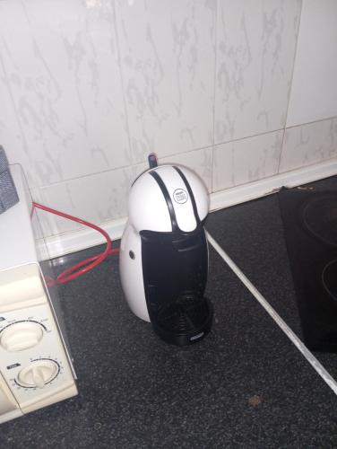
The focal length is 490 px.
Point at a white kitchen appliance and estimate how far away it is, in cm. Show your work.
Position in the image: (168, 252)
Endpoints: (151, 155), (173, 342)
Apparent size = sqrt((173 - 151)^2 + (342 - 155)^2) = 188 px
Actual size ≈ 27.8 cm
Distance from the camera = focal length * actual size / apparent size = 490 * 27.8 / 188 = 72.5 cm
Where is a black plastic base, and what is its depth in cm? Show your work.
Position in the image: (185, 321)
Endpoints: (156, 333), (212, 309)
Apparent size = sqrt((212 - 156)^2 + (333 - 309)^2) = 61 px
Actual size ≈ 9.6 cm
Distance from the camera = focal length * actual size / apparent size = 490 * 9.6 / 61 = 77.1 cm
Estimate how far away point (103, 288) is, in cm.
88.1
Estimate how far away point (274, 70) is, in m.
0.967
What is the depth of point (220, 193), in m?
1.074
